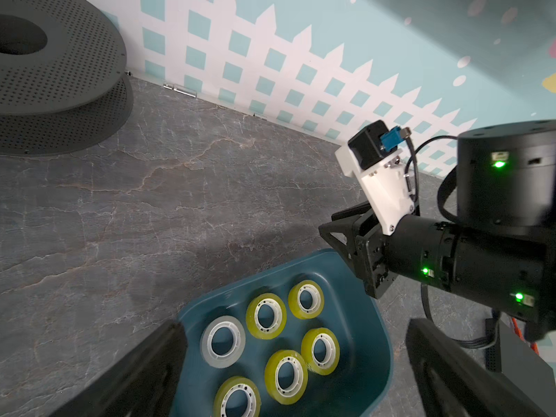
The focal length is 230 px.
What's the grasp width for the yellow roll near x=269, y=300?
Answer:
2.0 inches
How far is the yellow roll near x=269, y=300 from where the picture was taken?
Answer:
11.7 inches
